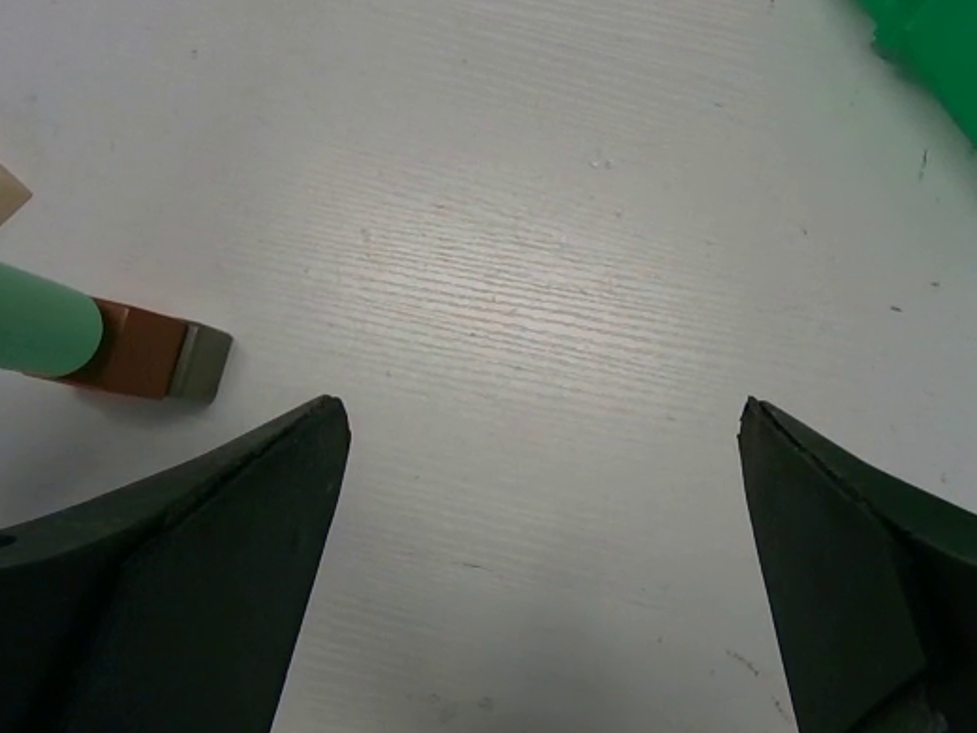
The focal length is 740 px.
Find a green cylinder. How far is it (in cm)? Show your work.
Position in the image: (36, 326)
Edge pixels: (24, 370), (40, 278)
Apparent span = √((40 - 24)² + (370 - 278)²) = 93 px
Real span ≈ 2.7 cm
Depth = focal length × real span / apparent span = 740 × 2.7 / 93 = 21.5 cm
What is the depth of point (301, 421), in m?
0.128
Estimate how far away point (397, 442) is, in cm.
29.8
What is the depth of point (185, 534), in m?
0.089
